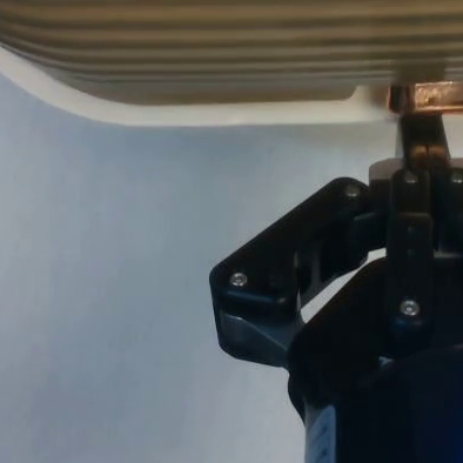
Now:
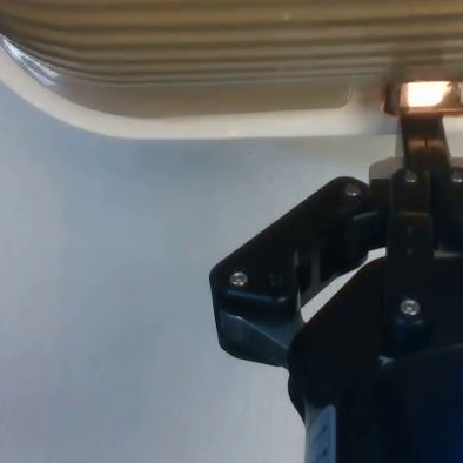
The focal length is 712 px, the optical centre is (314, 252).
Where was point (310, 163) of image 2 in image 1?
[317, 150]
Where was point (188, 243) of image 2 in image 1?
[187, 235]
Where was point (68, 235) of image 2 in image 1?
[60, 227]
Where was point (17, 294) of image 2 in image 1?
[6, 289]
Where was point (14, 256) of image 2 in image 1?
[3, 249]
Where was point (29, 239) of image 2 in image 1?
[19, 231]
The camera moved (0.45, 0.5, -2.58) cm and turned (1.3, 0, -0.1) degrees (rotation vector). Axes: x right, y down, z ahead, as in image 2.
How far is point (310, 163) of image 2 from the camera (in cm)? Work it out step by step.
Match in image 1: (317, 150)
Lens distortion: small
Without the rotation = (317, 150) rotated by (-1.3, 0, 0.1) degrees = (317, 166)
Disparity in x = 317 − 310 = 7 px, too small to triangulate
Estimated depth ≈ 42.6 cm
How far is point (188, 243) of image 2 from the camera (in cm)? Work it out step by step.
Match in image 1: (187, 235)
Lens distortion: small
Without the rotation = (187, 235) rotated by (-1.3, 0, 0.1) degrees = (187, 251)
Disparity in y = 251 − 243 = 8 px, too small to triangulate
Estimated depth ≈ 44.6 cm
